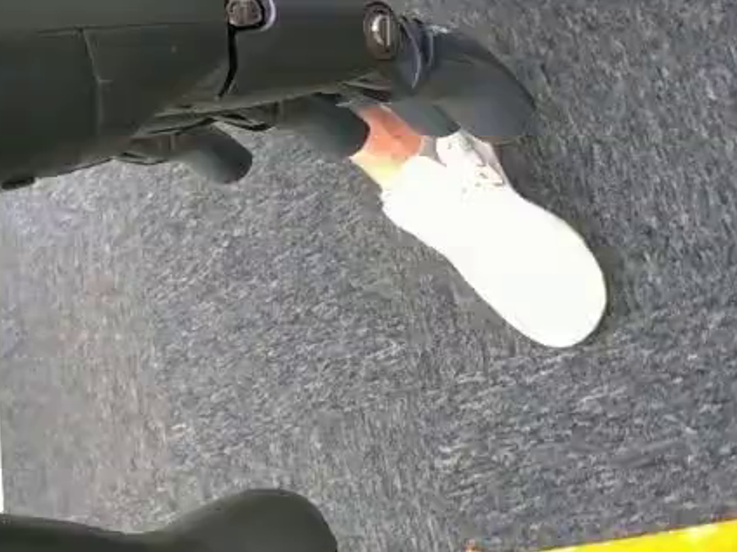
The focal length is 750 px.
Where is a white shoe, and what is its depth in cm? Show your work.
Pixel: (513, 249)
Edges: (413, 158), (599, 322)
Size in pixels = √((599 - 413)² + (322 - 158)²) = 248 px
True size ≈ 21.1 cm
Depth = focal length × true size / size in pixels = 750 × 21.1 / 248 = 63.8 cm
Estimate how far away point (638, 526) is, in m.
0.603
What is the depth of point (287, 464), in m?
0.908
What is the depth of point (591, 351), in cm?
64.2
